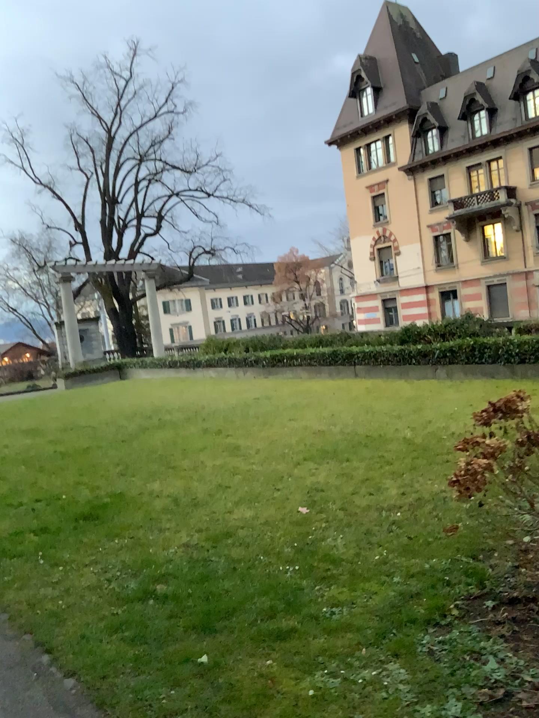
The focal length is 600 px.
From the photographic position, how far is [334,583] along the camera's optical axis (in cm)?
333

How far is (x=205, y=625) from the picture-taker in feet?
10.1

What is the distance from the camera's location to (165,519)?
4.84 m

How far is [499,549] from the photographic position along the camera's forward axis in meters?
2.91

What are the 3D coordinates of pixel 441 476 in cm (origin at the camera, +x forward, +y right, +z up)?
(493, 142, -104)

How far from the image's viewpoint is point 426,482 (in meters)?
4.81

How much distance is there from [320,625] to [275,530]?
142 centimetres

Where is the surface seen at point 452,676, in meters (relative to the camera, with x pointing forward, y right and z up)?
(2.39, 0.73, -1.30)

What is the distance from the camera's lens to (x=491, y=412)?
10.1 feet

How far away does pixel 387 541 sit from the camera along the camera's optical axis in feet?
12.4

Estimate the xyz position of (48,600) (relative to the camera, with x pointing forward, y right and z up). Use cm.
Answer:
(362, -133, -151)

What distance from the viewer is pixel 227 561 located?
3.85 m

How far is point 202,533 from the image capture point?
4430mm

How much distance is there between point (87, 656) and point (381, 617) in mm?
1442

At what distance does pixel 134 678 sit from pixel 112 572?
132 centimetres
